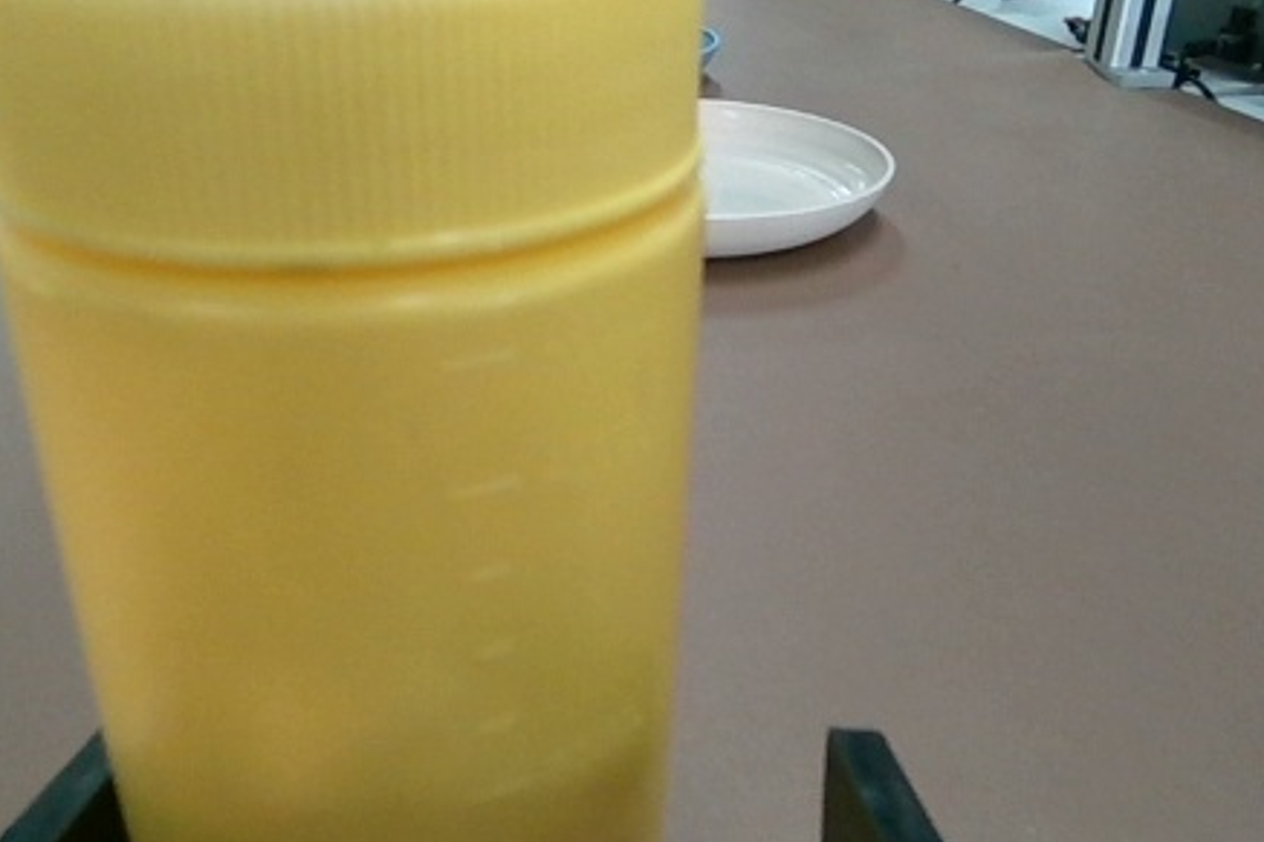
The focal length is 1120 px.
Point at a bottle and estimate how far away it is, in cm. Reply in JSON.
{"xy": [351, 247], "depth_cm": 8.0}
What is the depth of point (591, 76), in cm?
8.4
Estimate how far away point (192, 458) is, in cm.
8.7
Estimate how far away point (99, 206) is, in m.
0.080
